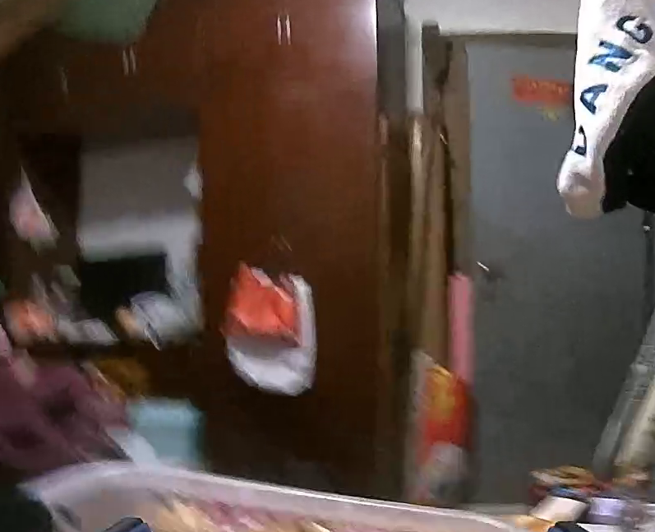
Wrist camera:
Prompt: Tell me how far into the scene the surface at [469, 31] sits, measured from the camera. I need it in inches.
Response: About 110.6 in.

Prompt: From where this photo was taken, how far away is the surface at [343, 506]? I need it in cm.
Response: The camera is 32.2 cm from the surface at [343, 506].

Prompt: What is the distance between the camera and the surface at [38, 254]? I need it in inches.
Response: Depth: 122.1 in.

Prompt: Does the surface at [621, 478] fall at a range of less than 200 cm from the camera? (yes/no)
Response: yes

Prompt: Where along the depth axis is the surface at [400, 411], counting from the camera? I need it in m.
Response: Looks like 2.468 m.

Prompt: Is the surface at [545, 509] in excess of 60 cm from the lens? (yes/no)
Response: yes

